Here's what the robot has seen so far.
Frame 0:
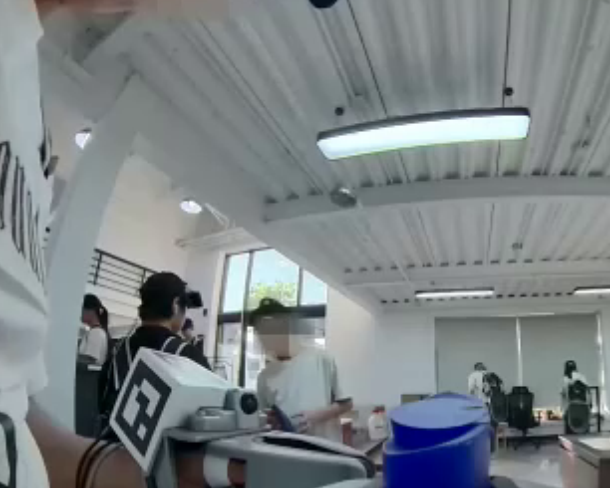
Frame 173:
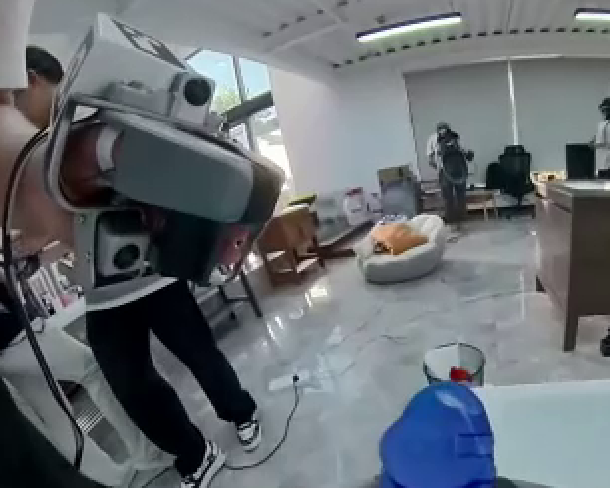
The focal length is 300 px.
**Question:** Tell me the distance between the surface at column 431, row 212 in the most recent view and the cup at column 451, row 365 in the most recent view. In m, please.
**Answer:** 4.33 metres

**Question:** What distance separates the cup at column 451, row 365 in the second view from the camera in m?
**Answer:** 0.99 metres

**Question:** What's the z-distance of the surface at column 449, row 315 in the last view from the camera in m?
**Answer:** 1.74 metres

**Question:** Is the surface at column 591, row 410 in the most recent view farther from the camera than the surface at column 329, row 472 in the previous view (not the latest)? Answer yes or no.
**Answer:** yes

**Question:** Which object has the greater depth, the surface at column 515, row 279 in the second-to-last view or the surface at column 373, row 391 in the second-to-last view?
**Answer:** the surface at column 373, row 391 in the second-to-last view

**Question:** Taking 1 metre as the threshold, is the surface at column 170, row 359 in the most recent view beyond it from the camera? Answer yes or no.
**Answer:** yes

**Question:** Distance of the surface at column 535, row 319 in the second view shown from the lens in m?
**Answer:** 1.34 metres

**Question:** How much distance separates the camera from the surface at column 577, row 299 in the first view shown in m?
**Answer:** 4.08 metres

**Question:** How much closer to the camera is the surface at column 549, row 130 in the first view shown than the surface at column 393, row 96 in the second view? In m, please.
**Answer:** 3.32 metres

